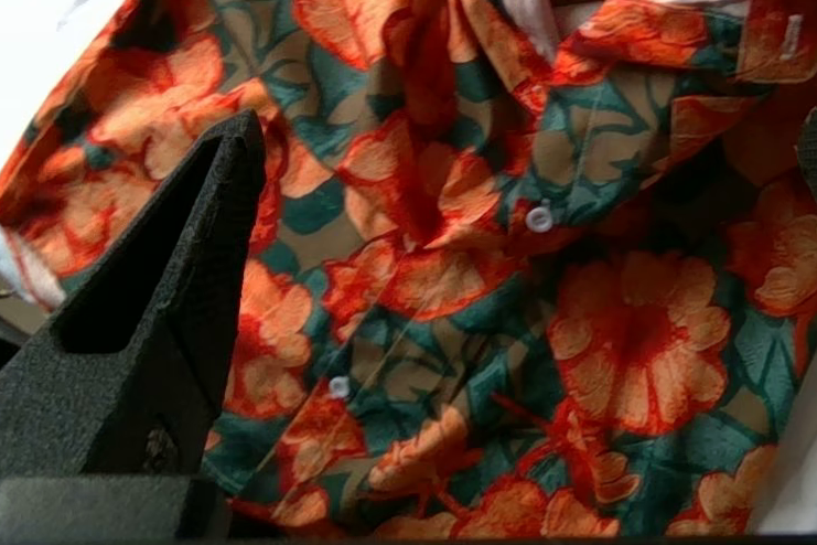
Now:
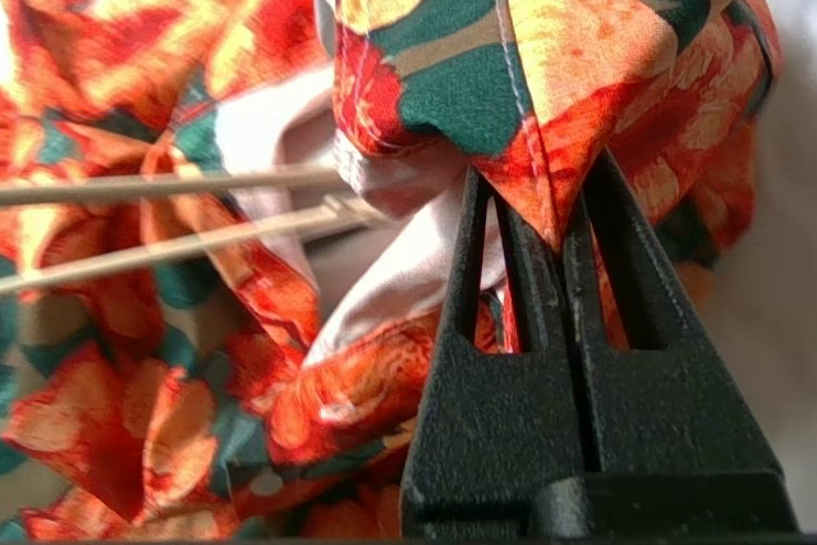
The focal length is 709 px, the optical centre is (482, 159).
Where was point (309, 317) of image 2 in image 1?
hidden
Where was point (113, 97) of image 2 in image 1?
out of view
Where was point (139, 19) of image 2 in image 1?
out of view
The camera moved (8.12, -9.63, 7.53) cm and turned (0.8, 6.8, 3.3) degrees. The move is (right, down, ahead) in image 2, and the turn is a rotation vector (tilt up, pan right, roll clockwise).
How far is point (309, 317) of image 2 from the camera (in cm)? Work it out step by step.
In image 1: hidden, so can't triangulate
Depth ≈ 30.7 cm
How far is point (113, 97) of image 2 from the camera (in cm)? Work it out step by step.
In image 1: out of view, so can't triangulate
Depth ≈ 31.9 cm
